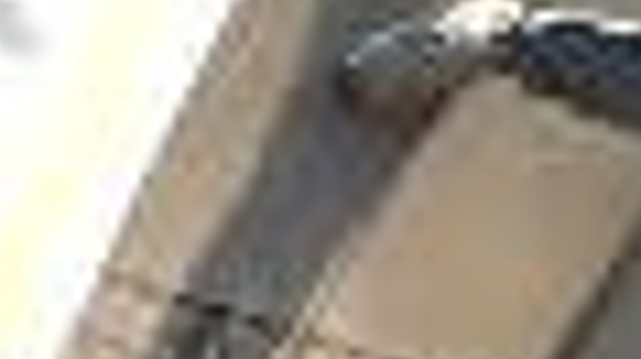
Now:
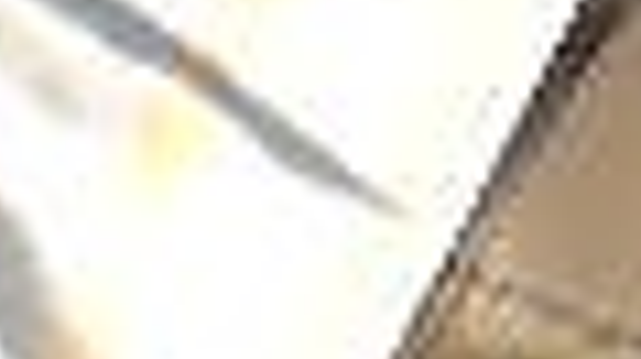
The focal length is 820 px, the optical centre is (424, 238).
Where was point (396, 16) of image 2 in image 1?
out of view
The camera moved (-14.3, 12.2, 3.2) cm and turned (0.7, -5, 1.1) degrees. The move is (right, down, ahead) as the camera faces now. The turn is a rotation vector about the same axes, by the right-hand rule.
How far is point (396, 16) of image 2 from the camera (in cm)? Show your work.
Same point in image 1: out of view, so can't triangulate
Depth ≈ 19.2 cm
